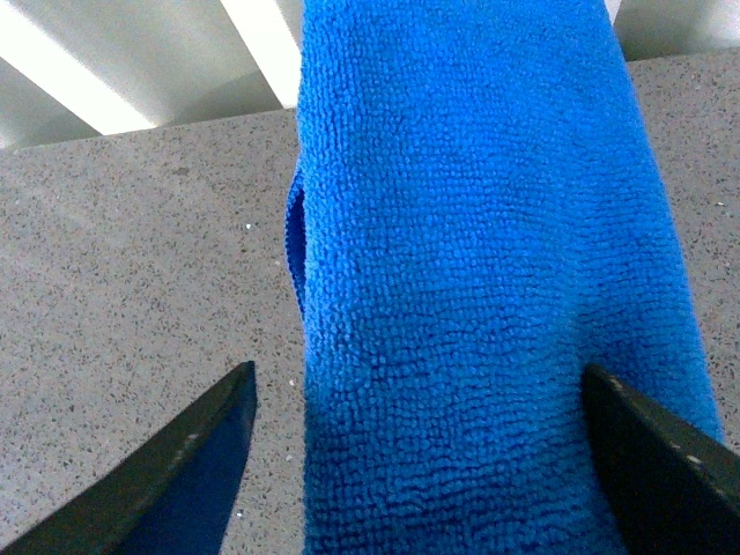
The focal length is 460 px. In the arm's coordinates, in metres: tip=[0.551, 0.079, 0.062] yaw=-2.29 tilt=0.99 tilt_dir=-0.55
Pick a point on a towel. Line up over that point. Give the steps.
Towel: at (487, 302)
Where the gripper would land: (409, 381)
Gap right in the image ≈ 0.018 m
Gap up in the image ≈ 0.012 m
Image right, in the arm's axes = (cos(yaw), sin(yaw)) = (cos(-2.29), sin(-2.29)) = (-0.659, -0.752)
Image up, in the arm's axes = (-sin(yaw), cos(yaw)) = (0.752, -0.659)
Move = gap right × image right + gap up × image up = 0.018 × (-0.659, -0.752) + 0.012 × (0.752, -0.659) = (-0.003, -0.021) m
New position = tip + move = (0.551, 0.079) + (-0.003, -0.021) = (0.548, 0.058) m
Distance to move = √((-0.003)² + (-0.021)²) = 0.021 m
Lined up to begin with (within 0.02 m)? 0.021 ≥ 0.02, so no
